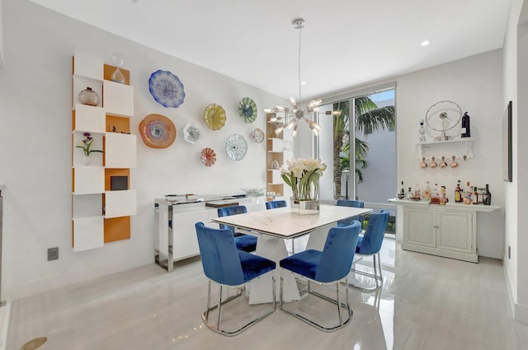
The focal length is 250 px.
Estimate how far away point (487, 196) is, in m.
3.477
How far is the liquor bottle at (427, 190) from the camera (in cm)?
405.5
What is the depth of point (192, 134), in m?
3.834
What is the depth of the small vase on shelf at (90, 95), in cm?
275.8
